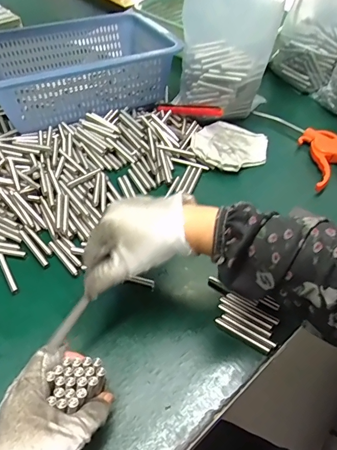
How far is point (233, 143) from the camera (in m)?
0.550
